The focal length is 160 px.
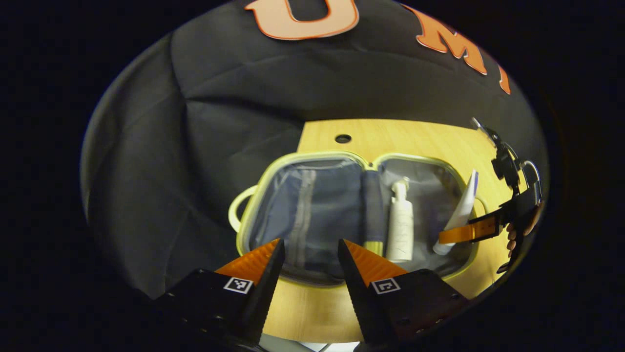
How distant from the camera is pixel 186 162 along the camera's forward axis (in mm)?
450

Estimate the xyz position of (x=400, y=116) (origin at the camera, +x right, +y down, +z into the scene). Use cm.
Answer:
(33.9, -27.4, 49.2)

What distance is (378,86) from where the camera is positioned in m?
0.40

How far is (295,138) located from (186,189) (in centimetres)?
51.0

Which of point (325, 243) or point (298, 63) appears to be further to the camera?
point (298, 63)

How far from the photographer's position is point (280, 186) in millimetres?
345

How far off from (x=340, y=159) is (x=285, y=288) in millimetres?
317

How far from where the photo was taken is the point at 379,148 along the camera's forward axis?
1.421 feet

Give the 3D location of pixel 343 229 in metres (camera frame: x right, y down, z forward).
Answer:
(0.052, 0.095, 0.243)

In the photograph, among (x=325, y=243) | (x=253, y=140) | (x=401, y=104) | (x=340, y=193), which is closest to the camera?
(x=325, y=243)

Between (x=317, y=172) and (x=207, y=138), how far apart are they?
0.48m

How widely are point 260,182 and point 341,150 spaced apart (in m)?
0.19

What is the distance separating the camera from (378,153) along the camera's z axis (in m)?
0.42

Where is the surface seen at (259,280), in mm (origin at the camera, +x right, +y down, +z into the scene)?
(-32, 70, 72)

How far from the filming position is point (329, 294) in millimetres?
195

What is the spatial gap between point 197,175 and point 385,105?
783 mm

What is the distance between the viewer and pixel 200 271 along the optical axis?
62mm

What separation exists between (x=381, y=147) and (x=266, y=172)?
0.34m

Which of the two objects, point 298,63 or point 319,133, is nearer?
point 298,63

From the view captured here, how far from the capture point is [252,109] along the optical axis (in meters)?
0.50

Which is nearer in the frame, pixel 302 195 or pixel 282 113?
pixel 302 195

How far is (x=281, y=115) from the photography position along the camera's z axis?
1.760ft

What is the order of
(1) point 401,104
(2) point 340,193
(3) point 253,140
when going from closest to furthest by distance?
(2) point 340,193 → (1) point 401,104 → (3) point 253,140
